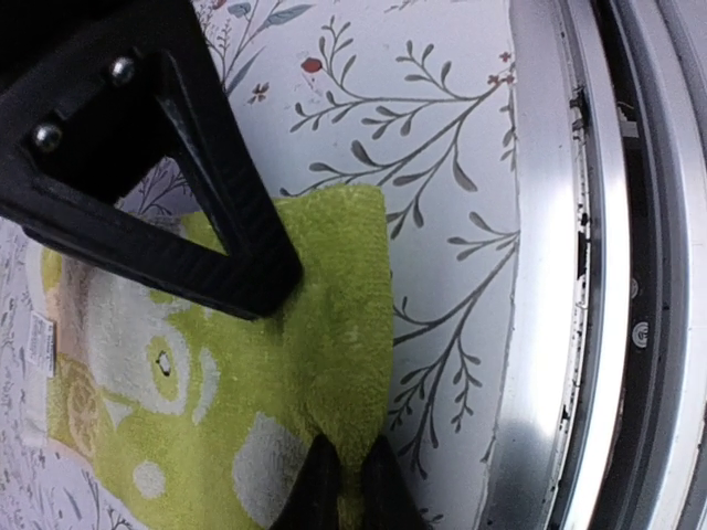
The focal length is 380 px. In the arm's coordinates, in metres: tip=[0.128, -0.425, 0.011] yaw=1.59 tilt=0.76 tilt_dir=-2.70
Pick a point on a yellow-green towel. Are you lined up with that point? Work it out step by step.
Yellow-green towel: at (192, 407)
Spot straight below the gripper: (351, 450)
Gap right in the image ≈ -0.056 m
Gap up in the image ≈ 0.006 m
Image right, in the arm's axes = (cos(yaw), sin(yaw)) = (cos(1.59), sin(1.59)) = (-0.019, 1.000)
Image up, in the arm's axes = (-sin(yaw), cos(yaw)) = (-1.000, -0.019)
Move = gap right × image right + gap up × image up = -0.056 × (-0.019, 1.000) + 0.006 × (-1.000, -0.019) = (-0.005, -0.056) m
Goal = tip + move = (0.128, -0.425) + (-0.005, -0.056) = (0.123, -0.481) m
Distance to move = √((-0.005)² + (-0.056)²) = 0.056 m
Lined up (within 0.02 m)? 0.056 ≥ 0.02, so no
